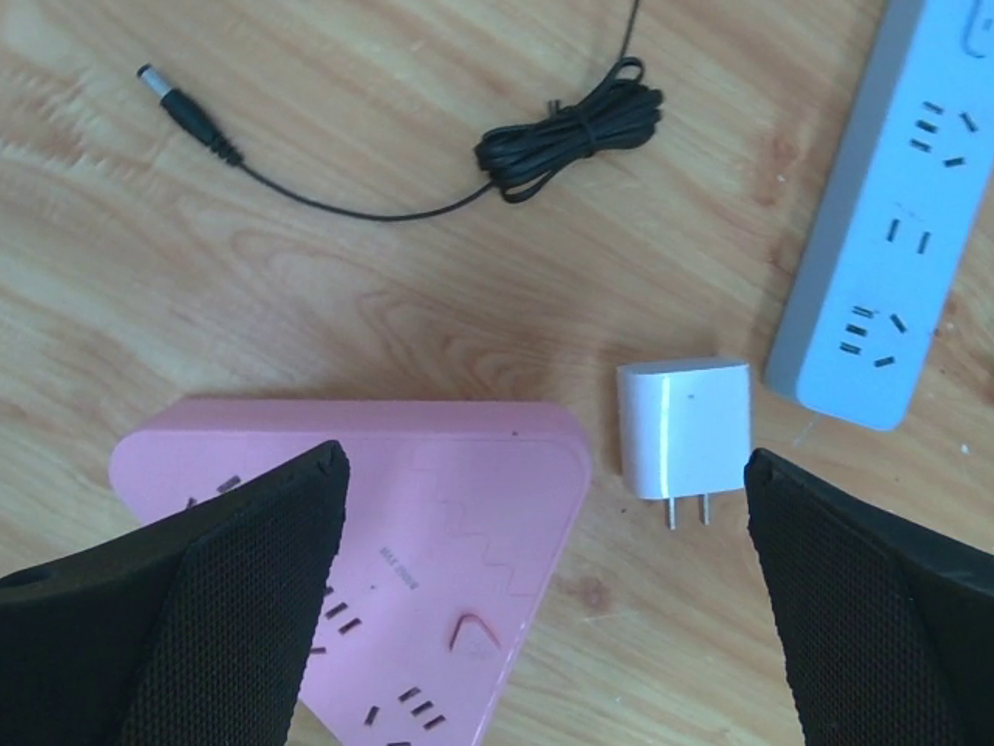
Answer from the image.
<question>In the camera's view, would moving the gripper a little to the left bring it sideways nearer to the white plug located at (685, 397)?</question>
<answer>No.</answer>
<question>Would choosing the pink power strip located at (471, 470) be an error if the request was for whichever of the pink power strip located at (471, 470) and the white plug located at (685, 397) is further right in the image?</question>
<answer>Yes.</answer>
